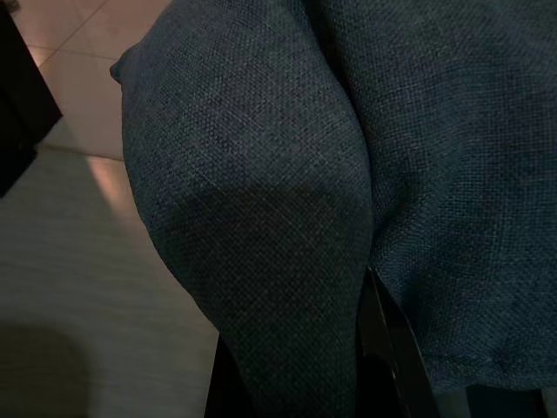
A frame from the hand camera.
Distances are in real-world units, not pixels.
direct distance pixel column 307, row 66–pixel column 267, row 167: 25 mm
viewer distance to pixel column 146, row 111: 78 mm
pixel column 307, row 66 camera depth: 73 mm
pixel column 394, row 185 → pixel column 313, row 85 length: 29 mm
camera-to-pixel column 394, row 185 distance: 81 mm
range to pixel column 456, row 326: 85 mm
